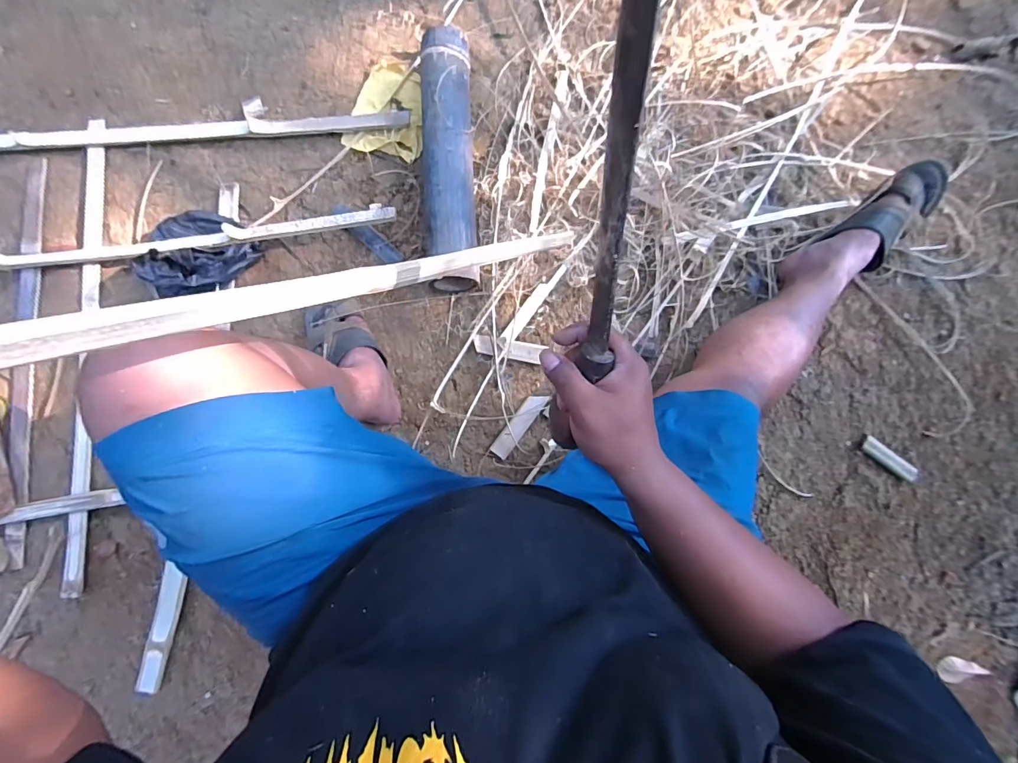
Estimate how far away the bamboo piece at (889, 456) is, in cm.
80.6
